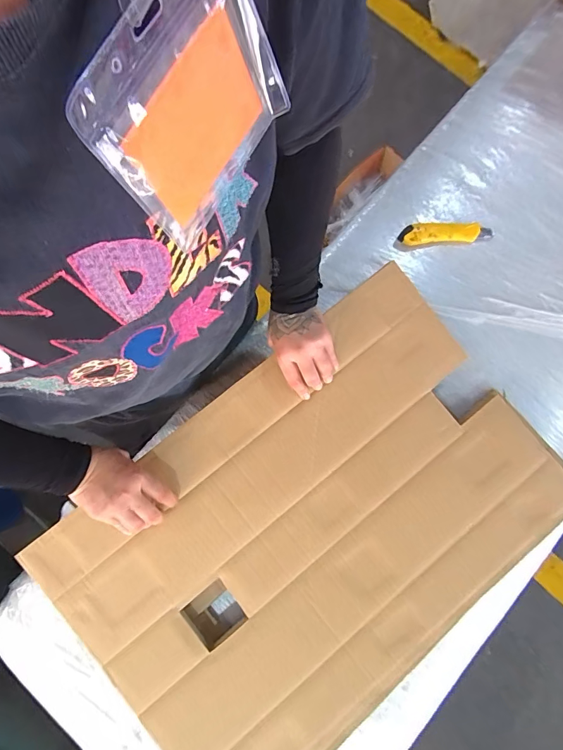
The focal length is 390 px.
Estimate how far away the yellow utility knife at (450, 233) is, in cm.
67.5
